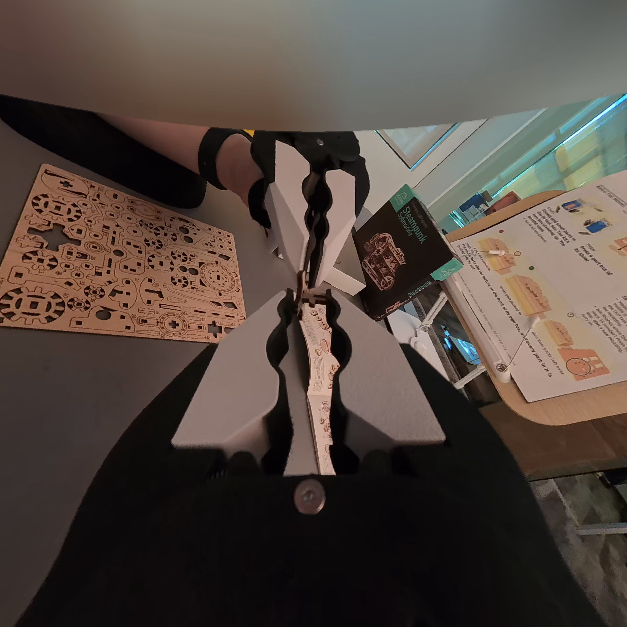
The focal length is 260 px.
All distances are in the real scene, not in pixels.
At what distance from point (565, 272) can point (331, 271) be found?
1.095 ft

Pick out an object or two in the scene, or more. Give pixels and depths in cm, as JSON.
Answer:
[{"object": "dark kit box", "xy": [403, 251], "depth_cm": 44.7}, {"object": "strip", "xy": [300, 283], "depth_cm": 14.6}, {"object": "laser-cut plywood sheet", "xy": [112, 258], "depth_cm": 22.8}, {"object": "printed sheet", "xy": [549, 298], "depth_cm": 37.2}]

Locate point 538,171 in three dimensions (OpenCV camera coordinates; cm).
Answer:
(302.8, -190.8, 353.8)

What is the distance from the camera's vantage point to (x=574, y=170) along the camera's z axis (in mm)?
3604

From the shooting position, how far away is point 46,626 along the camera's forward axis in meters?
0.039

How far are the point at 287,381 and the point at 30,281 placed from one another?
219mm

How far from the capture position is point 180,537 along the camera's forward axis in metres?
0.045

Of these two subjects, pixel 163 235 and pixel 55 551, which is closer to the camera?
pixel 55 551

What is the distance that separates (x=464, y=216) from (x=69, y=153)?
399.0 cm

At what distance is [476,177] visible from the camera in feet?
9.995

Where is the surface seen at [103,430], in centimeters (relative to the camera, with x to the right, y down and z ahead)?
(-13.4, 7.5, 16.8)

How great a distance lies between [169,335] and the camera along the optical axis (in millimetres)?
226

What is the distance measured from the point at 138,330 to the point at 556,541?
135.46 inches

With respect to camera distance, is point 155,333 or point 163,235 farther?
point 163,235

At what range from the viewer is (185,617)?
0.123 feet

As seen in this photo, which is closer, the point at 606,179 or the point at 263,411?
the point at 263,411

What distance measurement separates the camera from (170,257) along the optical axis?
0.268 m

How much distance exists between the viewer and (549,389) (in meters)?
0.330
